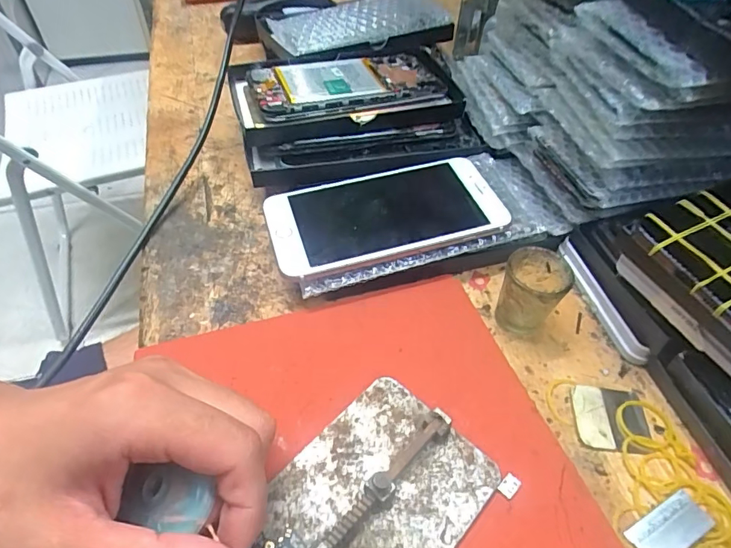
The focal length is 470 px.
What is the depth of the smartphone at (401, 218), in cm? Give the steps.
Opposite edges: (272, 244), (498, 196)
Actual size parallel to the image plane: about 15.5 cm
Size in the image = sqrt((498 - 272)^2 + (244 - 196)^2) = 231 px
Depth = focal length * actual size / size in the image = 470 * 15.5 / 231 = 31.5 cm
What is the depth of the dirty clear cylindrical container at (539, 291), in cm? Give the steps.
Opposite edges: (529, 246), (529, 335)
Actual size parallel to the image plane: about 5.3 cm
Size in the image = 335 - 246 = 89 px
Depth = focal length * actual size / size in the image = 470 * 5.3 / 89 = 28.0 cm
